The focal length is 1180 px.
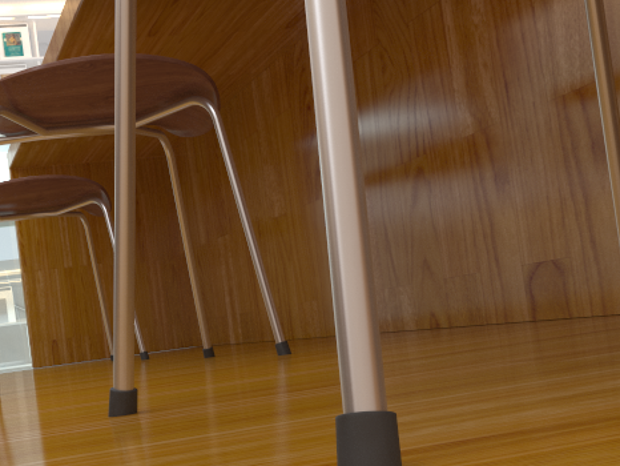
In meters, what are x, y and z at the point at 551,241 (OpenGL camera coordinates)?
(0.29, -0.01, -1.43)

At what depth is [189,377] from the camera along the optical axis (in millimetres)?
1144

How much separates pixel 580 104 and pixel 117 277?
796 mm

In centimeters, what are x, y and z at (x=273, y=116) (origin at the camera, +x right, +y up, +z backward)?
(-8, 24, -242)

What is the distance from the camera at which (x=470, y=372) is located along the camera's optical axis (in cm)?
68

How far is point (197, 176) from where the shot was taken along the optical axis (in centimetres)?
309

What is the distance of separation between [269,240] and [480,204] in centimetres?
99

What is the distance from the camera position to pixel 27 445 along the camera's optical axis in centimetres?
56

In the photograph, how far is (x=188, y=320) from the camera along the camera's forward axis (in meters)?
3.36

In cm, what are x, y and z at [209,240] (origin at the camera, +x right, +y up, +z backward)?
(-26, -2, -304)

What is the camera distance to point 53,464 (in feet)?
1.49

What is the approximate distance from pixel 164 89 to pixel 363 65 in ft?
1.60

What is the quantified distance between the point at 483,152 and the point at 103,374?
0.61 metres

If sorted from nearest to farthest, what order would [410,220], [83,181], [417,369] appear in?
[417,369] < [410,220] < [83,181]

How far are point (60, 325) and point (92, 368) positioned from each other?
1036 mm

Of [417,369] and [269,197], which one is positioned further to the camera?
[269,197]

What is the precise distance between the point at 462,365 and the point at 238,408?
182 millimetres

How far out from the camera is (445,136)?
168 centimetres

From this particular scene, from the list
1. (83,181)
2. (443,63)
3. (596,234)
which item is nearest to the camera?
(596,234)

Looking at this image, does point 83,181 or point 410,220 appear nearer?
point 410,220

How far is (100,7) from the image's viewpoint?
1.82 meters

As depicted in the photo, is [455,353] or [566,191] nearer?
[455,353]

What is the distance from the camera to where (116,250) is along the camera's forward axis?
2.26ft
